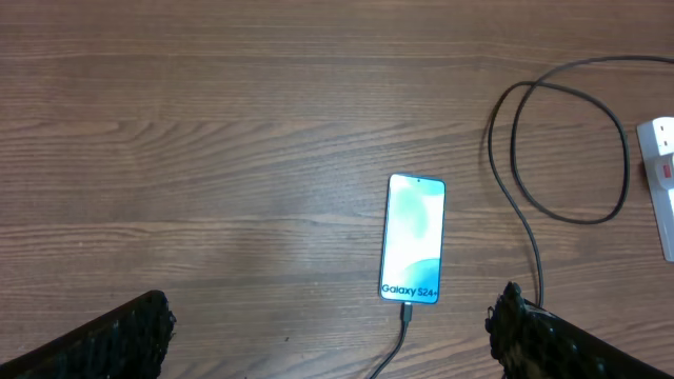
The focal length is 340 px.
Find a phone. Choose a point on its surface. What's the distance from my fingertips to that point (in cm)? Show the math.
Where the fingertips would meet: at (334, 311), depth ≈ 9.5 cm
Phone: at (415, 206), depth ≈ 44.0 cm
Forward = object depth - fingertip depth = 44.0 - 9.5 = 34.5 cm
Right of the fingertips ≈ 10.1 cm
Down from the fingertips ≈ -1.2 cm
Total distance = √(forward² + right² + down²) = √(34.5² + 10.1² + (-1.2)²) = 36.0 cm
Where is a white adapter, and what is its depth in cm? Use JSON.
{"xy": [656, 131], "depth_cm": 48.6}
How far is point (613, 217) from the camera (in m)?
0.484
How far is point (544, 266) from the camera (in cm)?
45.9
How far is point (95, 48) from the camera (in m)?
0.425
